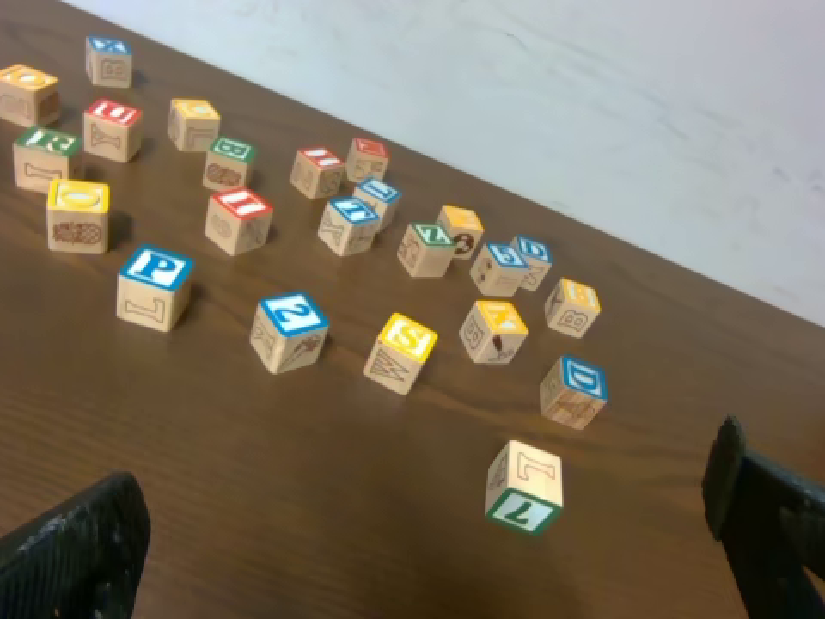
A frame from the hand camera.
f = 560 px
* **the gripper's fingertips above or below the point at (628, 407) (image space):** below
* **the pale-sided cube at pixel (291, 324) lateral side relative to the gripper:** left
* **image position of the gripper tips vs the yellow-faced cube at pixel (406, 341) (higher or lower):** lower
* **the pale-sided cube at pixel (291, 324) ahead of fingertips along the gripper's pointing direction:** 19.4 centimeters
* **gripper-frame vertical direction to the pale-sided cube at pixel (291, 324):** down
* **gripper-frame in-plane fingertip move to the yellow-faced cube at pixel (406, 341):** left: 0.6 centimeters, down: 7.9 centimeters
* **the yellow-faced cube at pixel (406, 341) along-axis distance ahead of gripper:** 21.1 centimeters
